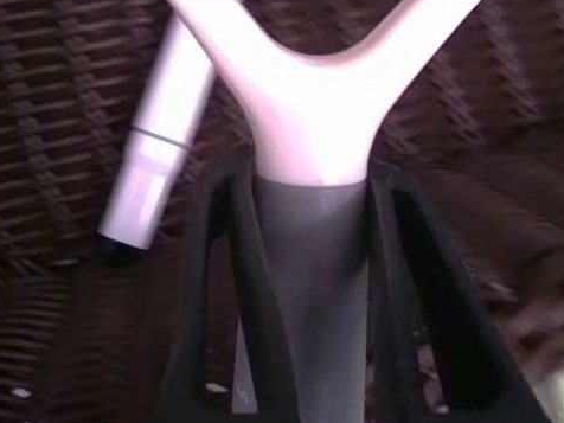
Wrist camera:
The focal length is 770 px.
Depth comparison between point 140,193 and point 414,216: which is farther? point 140,193
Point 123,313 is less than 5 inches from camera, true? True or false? false
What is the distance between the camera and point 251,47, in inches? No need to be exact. 5
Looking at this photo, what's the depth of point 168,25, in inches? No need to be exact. 9
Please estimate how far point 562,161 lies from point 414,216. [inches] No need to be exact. 4
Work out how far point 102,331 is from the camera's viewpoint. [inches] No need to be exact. 8
